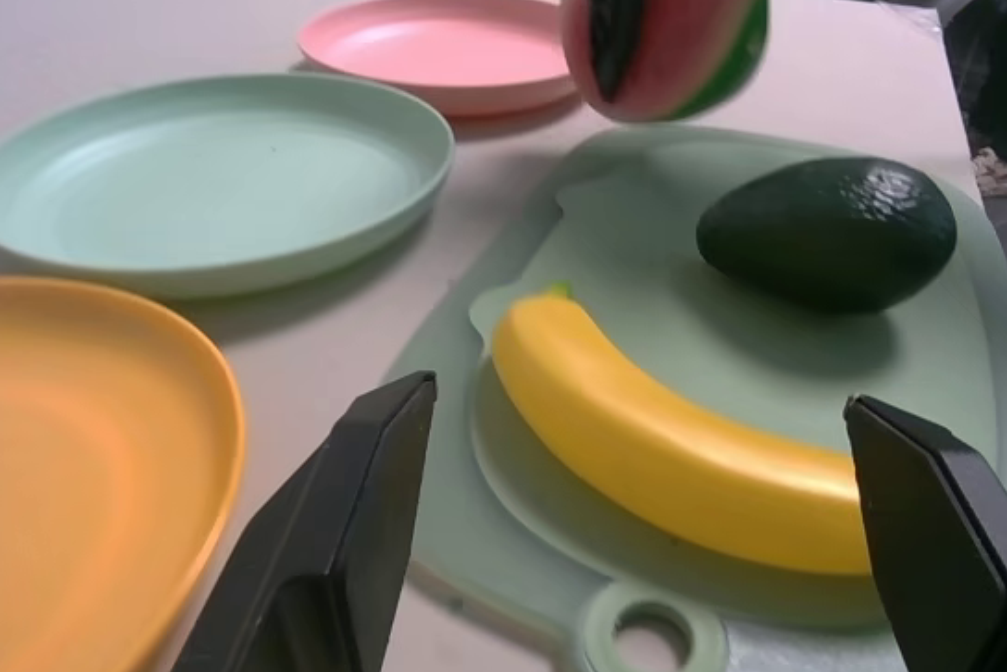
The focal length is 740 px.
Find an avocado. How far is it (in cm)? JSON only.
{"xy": [826, 234], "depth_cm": 24.7}
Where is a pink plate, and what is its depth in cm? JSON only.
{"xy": [476, 54], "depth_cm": 48.5}
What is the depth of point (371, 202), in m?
0.33
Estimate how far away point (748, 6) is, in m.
0.29
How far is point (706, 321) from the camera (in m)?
0.28
